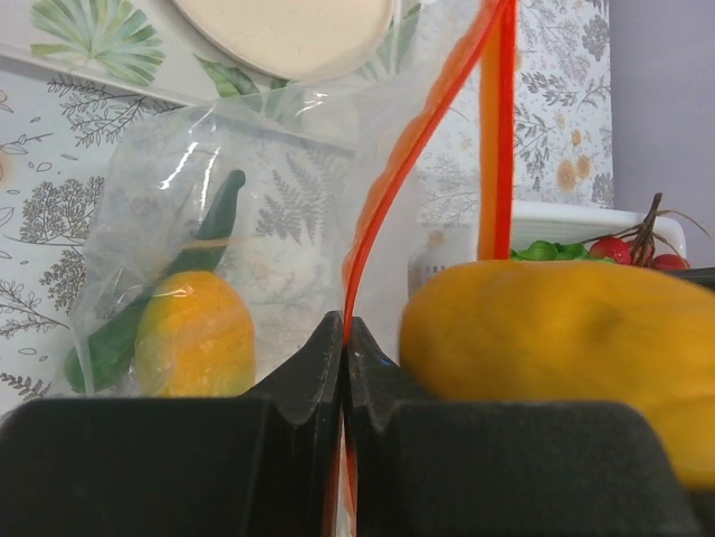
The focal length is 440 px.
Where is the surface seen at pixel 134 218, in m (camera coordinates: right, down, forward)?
(-0.147, -0.037, 0.300)

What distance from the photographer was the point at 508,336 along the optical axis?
0.08 meters

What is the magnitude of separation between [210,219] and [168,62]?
10.9 centimetres

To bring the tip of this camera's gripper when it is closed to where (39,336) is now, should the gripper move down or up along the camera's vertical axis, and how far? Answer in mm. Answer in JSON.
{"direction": "down", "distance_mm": 21}

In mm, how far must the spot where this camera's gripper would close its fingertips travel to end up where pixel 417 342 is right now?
49

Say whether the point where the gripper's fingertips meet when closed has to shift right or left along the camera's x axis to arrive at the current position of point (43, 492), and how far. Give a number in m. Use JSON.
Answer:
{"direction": "left", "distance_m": 0.019}

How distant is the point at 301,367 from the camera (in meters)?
0.10

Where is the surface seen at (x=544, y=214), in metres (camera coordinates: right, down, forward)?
(0.157, -0.047, 0.351)

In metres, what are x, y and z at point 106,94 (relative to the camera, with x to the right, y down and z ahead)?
(-0.155, -0.114, 0.278)

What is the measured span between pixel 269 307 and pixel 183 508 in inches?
12.56

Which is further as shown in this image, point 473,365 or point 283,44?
point 283,44

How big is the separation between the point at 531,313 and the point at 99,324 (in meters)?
0.28

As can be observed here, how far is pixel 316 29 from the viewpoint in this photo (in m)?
0.34

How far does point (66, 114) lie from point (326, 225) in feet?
0.64

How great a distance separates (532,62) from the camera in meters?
0.50

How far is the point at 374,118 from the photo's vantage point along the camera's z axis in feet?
1.30

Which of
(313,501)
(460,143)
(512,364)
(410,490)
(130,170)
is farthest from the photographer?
(460,143)

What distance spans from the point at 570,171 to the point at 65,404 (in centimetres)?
61.1

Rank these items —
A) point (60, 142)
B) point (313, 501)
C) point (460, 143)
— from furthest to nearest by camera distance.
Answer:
point (460, 143) > point (60, 142) > point (313, 501)

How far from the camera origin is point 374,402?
0.249ft

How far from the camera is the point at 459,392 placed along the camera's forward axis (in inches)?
3.52

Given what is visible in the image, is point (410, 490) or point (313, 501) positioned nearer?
point (410, 490)

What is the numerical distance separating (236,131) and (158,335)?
0.17 meters

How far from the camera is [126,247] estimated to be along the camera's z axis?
0.30 m

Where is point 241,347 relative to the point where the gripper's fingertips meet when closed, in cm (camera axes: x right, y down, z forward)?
(-6.1, 2.5, 10.6)

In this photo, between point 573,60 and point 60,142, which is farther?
point 573,60

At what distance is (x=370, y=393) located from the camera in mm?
81
